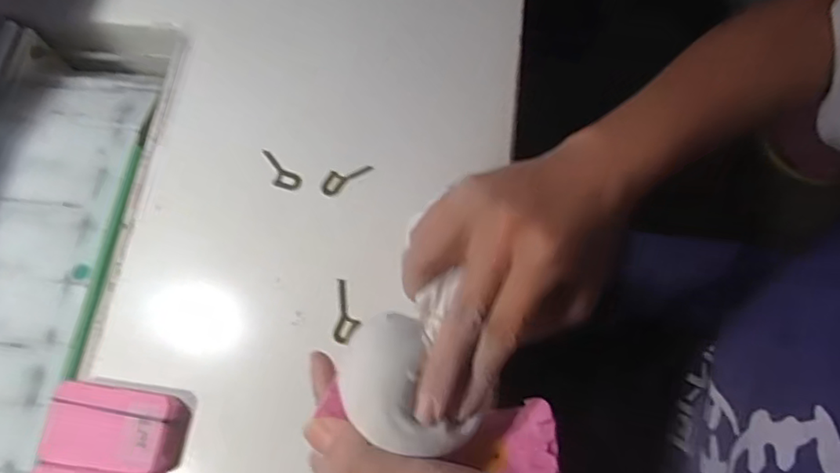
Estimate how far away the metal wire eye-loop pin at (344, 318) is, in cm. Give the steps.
Edges: (346, 280), (340, 344)
Actual size ~ 4.1 cm
Apparent size = sqrt((346 - 340)**2 + (344 - 280)**2) = 64 px
Focal length ~ 590 px
Distance = focal length * actual size / apparent size = 590 * 4.1 / 64 = 37.8 cm
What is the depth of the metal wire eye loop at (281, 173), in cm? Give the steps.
Edges: (261, 152), (301, 185)
Actual size ~ 3.7 cm
Apparent size = sqrt((301 - 261)**2 + (185 - 152)**2) = 52 px
Distance = focal length * actual size / apparent size = 590 * 3.7 / 52 = 42.0 cm
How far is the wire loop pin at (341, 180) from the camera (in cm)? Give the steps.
Edges: (325, 195), (370, 165)
Actual size ~ 3.7 cm
Apparent size = sqrt((370 - 325)**2 + (195 - 165)**2) = 54 px
Distance = focal length * actual size / apparent size = 590 * 3.7 / 54 = 40.4 cm
